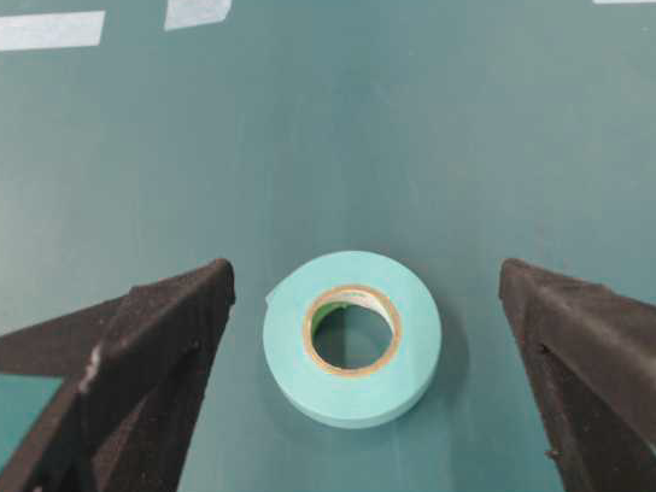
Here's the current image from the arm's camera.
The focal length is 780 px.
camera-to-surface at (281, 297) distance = 24.1 cm
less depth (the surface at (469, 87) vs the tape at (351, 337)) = the tape at (351, 337)
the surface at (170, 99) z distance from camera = 29.4 cm
